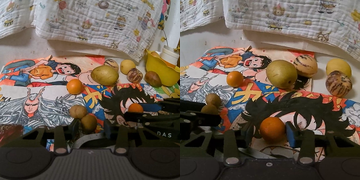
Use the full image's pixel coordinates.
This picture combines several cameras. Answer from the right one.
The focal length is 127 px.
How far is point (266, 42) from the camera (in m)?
0.34
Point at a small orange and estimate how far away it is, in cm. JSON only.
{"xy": [272, 130], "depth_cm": 14.9}
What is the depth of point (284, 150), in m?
0.15
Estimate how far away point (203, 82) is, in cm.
27.3
